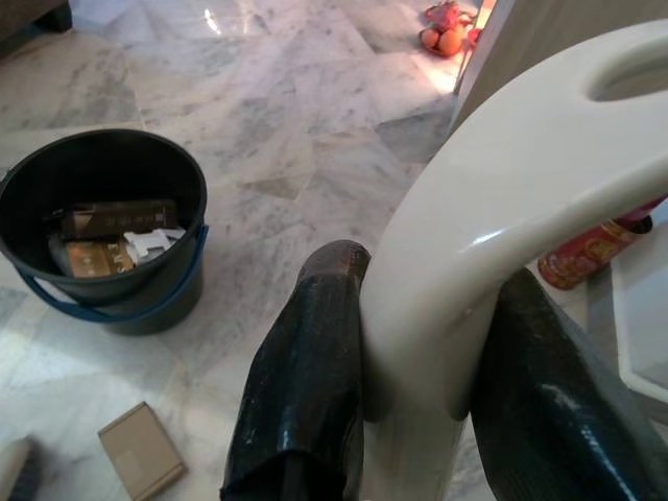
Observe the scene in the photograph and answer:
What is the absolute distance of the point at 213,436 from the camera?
0.73m

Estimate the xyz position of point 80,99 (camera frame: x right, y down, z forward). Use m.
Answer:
(-0.680, -0.384, 1.129)

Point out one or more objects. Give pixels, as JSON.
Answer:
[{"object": "dustpan handle", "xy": [491, 209]}]

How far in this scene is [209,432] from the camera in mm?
734

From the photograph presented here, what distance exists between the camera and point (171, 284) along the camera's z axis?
0.66 m

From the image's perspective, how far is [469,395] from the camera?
2.84 inches

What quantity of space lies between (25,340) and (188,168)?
1.469 ft

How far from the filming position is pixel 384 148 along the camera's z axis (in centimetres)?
120.0

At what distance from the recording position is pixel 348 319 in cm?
6.2

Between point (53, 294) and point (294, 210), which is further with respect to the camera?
point (294, 210)

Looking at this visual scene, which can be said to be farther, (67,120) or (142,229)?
(67,120)

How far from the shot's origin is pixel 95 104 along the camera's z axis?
3.687ft

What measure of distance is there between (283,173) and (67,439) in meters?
0.71

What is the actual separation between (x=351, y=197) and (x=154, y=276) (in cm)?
56.3

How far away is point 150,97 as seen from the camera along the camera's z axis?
1.18 m

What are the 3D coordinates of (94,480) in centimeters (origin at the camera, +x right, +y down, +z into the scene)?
(-38.1, 37.9, 66.8)

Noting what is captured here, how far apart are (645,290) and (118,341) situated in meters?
1.06
